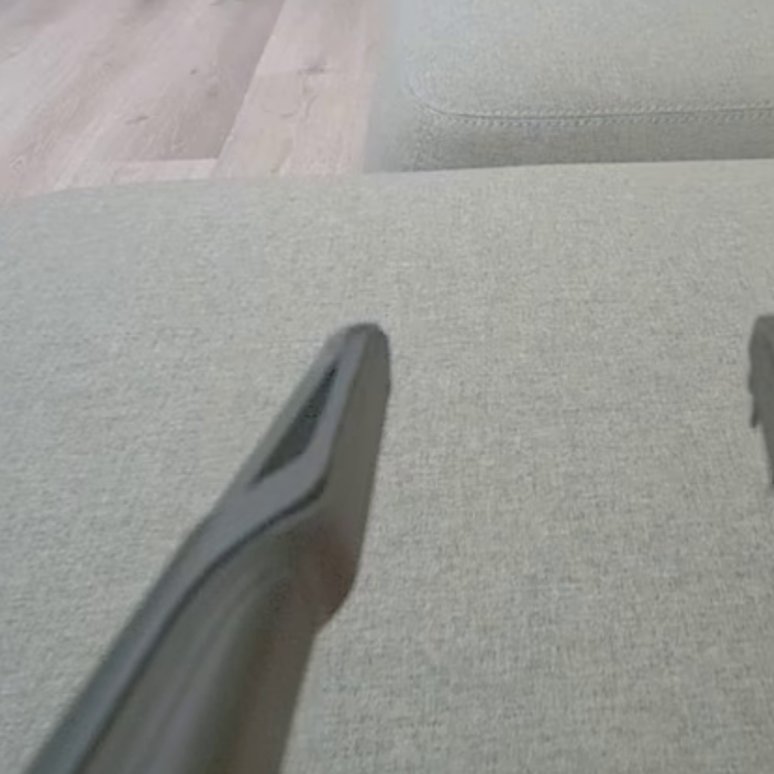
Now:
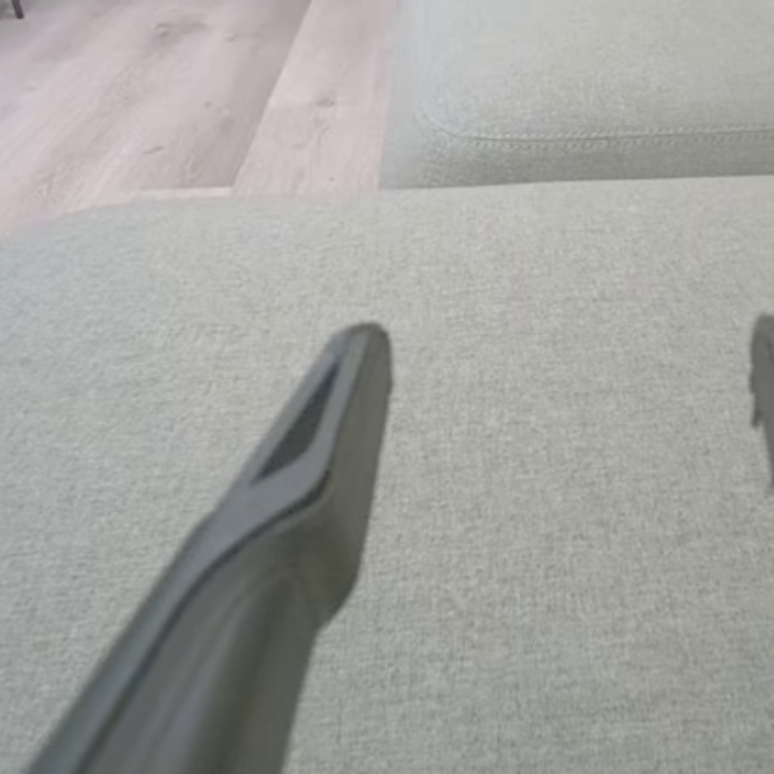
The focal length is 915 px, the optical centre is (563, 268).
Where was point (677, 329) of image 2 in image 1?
[676, 336]
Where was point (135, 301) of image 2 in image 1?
[92, 300]
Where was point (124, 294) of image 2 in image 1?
[80, 292]
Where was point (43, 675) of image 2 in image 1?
out of view
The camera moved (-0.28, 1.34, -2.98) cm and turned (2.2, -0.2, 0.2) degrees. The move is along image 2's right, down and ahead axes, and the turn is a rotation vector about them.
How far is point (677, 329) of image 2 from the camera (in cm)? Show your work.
In image 1: (676, 336)
Lens distortion: small
With the camera's turn undone = (676, 336) rotated by (-2.2, 0.2, -0.2) degrees = (680, 371)
Disparity in y = 371 − 329 = 42 px
Pixels from centre = 371 − 268 = 103 px
Depth = (focal length × move down − pixels from centre × move ahead) ÷ disparity = (915 × 1.34 − 103 × (-2.98)) ÷ 42 = (1226.1 − (-306.94)) ÷ 42 = 1533.04 ÷ 42 = 36.5 cm
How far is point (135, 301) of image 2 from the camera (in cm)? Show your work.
In image 1: (92, 300)
Lens distortion: small
With the camera's turn undone = (92, 300) rotated by (-2.2, 0.2, -0.2) degrees = (95, 337)
Disparity in x = 95 − 135 = -40 px
Pixels from centre = 95 − 563 = -468 px
Depth = (focal length × move right − pixels from centre × move ahead) ÷ disparity = (915 × (-0.28) − (-468) × (-2.98)) ÷ (-40) = (-256.2 − 1394.64) ÷ (-40) = -1650.84 ÷ (-40) = 41.3 cm
